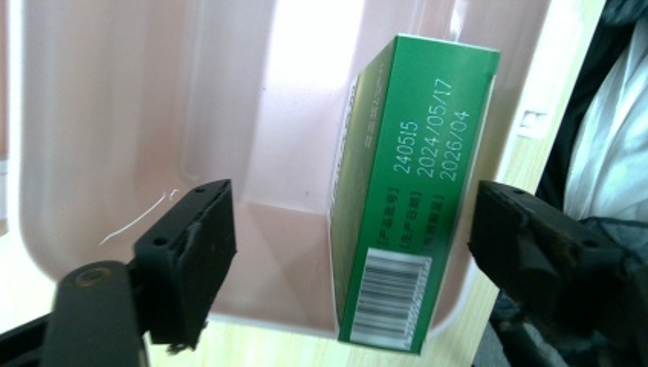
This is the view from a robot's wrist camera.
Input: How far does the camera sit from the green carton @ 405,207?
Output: about 4.0 inches
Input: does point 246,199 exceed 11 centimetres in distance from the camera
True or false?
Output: true
